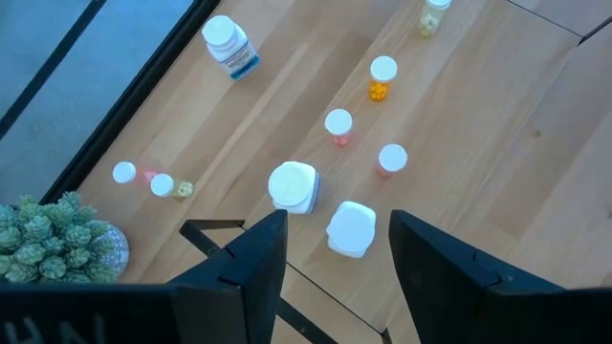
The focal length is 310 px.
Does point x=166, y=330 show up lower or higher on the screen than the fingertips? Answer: Point x=166, y=330 is lower in the image.
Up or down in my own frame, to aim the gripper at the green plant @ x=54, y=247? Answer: Go down.
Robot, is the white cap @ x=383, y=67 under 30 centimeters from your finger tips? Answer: Yes
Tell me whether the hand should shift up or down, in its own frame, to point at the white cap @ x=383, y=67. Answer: Shift up.
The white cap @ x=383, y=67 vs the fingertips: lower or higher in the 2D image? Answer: The white cap @ x=383, y=67 is higher in the 2D image.
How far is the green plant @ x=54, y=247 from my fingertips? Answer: Something like 0.349 meters.
